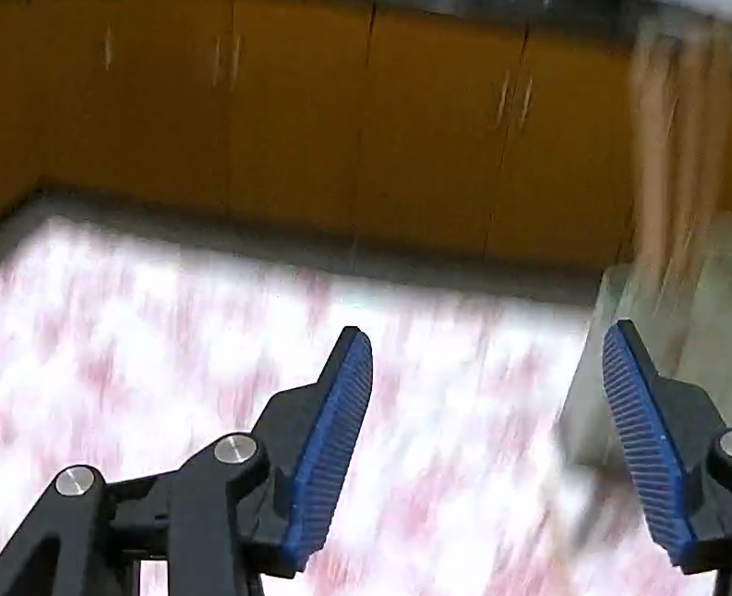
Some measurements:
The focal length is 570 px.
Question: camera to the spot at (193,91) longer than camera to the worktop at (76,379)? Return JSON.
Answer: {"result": true}

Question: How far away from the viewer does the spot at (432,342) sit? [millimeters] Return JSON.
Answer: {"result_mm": 429}

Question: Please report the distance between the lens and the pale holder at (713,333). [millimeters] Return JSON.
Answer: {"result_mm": 241}

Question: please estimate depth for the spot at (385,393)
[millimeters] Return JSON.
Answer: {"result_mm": 384}

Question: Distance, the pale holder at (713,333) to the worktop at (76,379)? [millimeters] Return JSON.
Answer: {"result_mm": 389}

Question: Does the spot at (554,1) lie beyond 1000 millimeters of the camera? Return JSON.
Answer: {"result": true}

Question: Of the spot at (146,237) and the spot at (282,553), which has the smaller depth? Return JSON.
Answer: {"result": "spot at (282,553)"}

